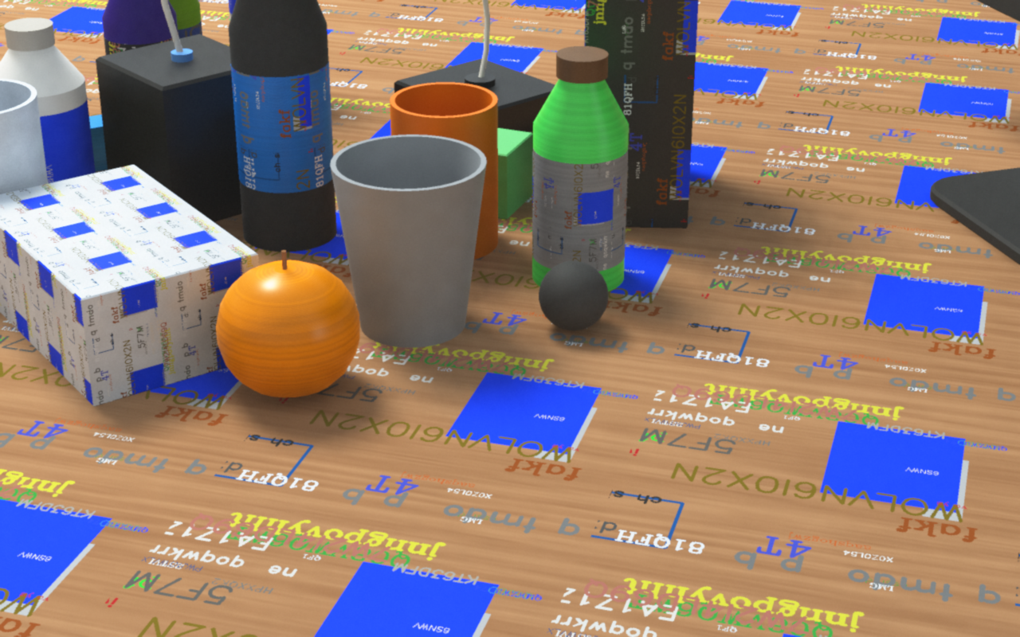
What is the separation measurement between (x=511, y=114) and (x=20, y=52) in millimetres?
355

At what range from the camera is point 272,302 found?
35.15 inches

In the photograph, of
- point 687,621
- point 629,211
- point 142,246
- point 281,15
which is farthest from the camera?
point 629,211

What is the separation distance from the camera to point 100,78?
114.4 cm

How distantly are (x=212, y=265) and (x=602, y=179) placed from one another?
234 millimetres

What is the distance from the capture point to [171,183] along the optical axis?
111.1cm

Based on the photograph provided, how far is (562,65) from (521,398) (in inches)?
7.94

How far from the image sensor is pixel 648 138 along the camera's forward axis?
110.9 cm

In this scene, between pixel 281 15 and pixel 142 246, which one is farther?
pixel 281 15

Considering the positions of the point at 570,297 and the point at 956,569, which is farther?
the point at 570,297

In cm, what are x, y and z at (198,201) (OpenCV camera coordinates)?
(-20.1, -7.6, 113.0)

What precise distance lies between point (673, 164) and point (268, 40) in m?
0.268

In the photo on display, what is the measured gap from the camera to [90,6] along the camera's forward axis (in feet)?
5.234

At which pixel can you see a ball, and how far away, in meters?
[573, 295], 0.979 meters

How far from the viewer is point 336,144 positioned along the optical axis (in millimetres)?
1275

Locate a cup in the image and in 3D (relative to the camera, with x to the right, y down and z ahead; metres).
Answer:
(409, 233), at (-0.054, -0.046, 0.943)

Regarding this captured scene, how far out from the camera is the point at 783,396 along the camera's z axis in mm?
932

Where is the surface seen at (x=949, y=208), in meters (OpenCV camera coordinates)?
(0.289, -0.073, 1.151)

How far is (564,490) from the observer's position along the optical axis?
0.848 m
